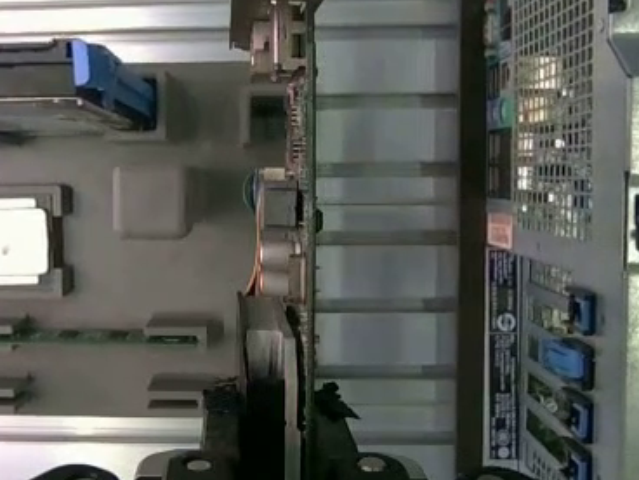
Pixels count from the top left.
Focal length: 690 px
Input: Is the spot at pixel (39, 437) more remote from the camera than the gpu @ (289, 206)?
A) No B) Yes
Output: B) Yes
Input: How far does the spot at pixel (264, 400) sit from the gpu @ (289, 206)?
A) 4.0 cm B) 2.0 cm C) 1.0 cm D) 8.3 cm
Output: A) 4.0 cm
Input: How much more depth does the spot at pixel (455, 454) have than the spot at pixel (346, 477)?
A) 19.1 cm B) 12.0 cm C) 30.3 cm
Output: C) 30.3 cm
Input: Along the viewing direction, how far away is the spot at pixel (264, 400)?
A) 6.4 cm B) 13.8 cm C) 29.9 cm D) 3.0 cm
Output: B) 13.8 cm
